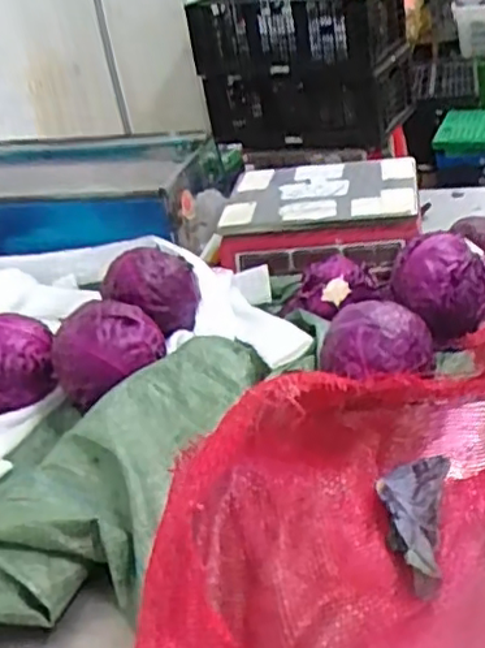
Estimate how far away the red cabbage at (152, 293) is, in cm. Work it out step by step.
Edges: (107, 269), (195, 323)
Physical size: about 14.2 cm
Size in pixels = sqrt((195 - 107)^2 + (323 - 269)^2) = 103 px
Focal length: about 750 px
Distance from the camera = focal length * physical size / size in pixels = 750 * 14.2 / 103 = 103.4 cm
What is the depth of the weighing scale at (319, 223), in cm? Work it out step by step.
Edges: (216, 230), (420, 216)
Physical size: about 32.4 cm
Size in pixels = sqrt((420 - 216)^2 + (230 - 216)^2) = 204 px
Distance from the camera = focal length * physical size / size in pixels = 750 * 32.4 / 204 = 119.1 cm
